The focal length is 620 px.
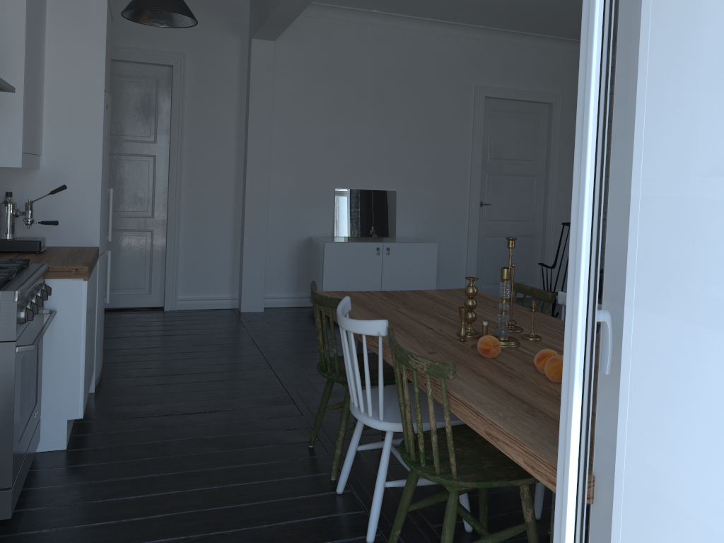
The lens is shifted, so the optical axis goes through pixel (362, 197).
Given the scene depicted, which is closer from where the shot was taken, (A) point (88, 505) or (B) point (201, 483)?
(A) point (88, 505)

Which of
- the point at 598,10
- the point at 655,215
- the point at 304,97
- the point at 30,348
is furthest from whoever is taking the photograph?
the point at 655,215

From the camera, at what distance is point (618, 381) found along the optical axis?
46.5ft

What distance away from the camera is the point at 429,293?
11.7 feet

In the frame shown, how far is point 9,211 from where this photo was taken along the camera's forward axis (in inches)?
129

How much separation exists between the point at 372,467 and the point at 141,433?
121 centimetres

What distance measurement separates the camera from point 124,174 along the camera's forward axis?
5889 millimetres

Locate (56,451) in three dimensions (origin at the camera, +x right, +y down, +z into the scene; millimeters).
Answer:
(-1443, 1202, 2944)

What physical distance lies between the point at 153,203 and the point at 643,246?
1256cm

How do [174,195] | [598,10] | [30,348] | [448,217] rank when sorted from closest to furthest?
[598,10], [30,348], [174,195], [448,217]

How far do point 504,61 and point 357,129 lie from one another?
1963 millimetres

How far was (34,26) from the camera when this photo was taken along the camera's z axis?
3.20m

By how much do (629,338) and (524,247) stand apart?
8.70 m

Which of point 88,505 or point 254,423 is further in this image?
point 254,423

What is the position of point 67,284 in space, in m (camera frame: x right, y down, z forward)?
(-1.39, 0.41, 2.94)

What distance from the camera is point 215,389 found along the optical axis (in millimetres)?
3867

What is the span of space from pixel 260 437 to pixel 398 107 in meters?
4.27

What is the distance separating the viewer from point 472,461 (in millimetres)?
2037

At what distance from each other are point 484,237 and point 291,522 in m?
5.16

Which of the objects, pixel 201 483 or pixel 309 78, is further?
pixel 309 78

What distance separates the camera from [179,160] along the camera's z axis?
5976mm

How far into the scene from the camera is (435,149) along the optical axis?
6.91m

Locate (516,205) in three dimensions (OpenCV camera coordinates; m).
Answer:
(1.82, 0.10, 7.35)
